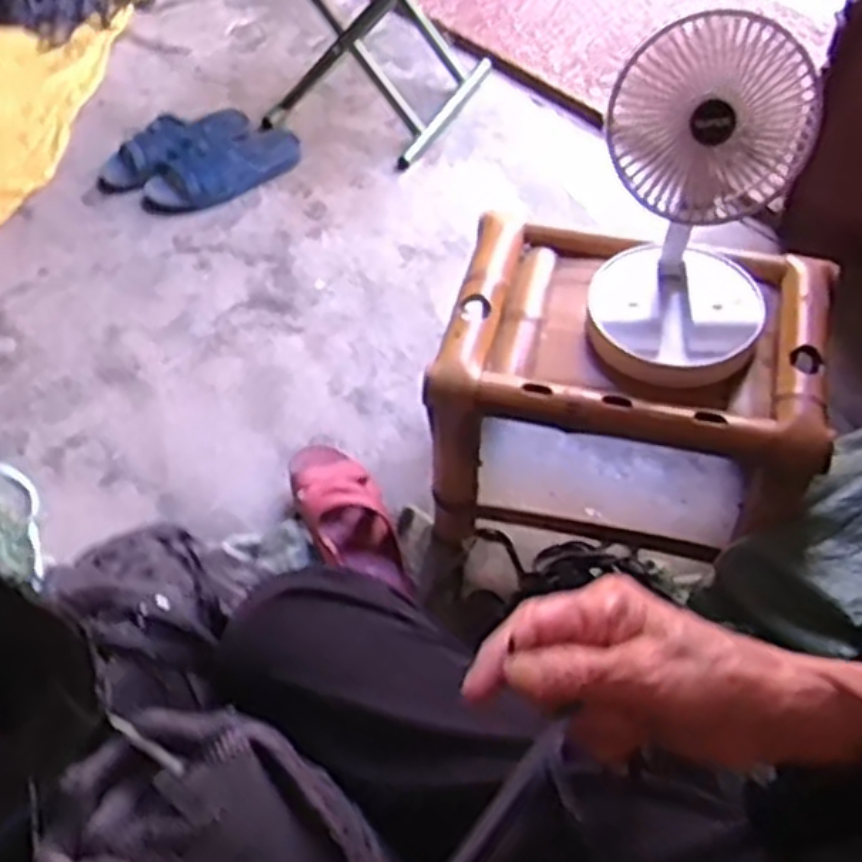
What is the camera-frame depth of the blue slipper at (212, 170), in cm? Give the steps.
Opposite edges: (143, 197), (300, 145)
Actual span across the view ≈ 25.0 cm
Apparent span = sqrt((300 - 143)^2 + (197 - 145)^2) = 165 px
Focal length ≈ 960 px
Depth = focal length * actual span / apparent span = 960 * 25.0 / 165 = 145.5 cm
